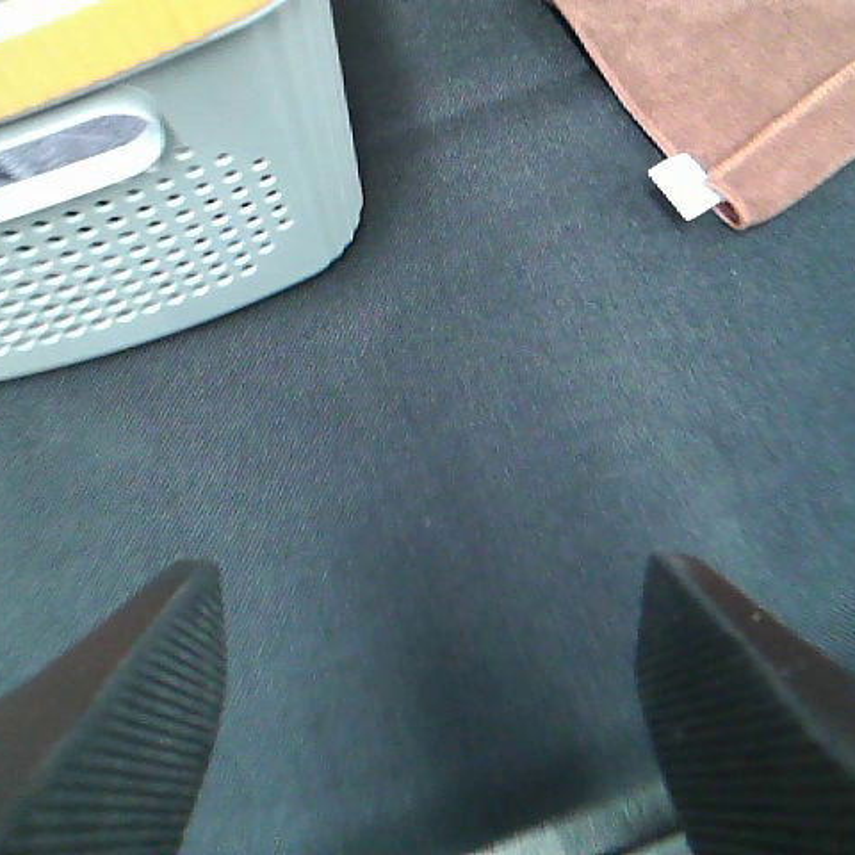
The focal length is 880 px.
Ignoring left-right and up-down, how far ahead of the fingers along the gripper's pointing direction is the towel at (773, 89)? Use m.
0.304 m
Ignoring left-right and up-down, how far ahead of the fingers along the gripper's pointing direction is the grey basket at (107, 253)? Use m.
0.179 m
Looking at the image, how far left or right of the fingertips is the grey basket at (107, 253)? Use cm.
left 10.0 cm
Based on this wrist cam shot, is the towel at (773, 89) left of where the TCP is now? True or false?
false
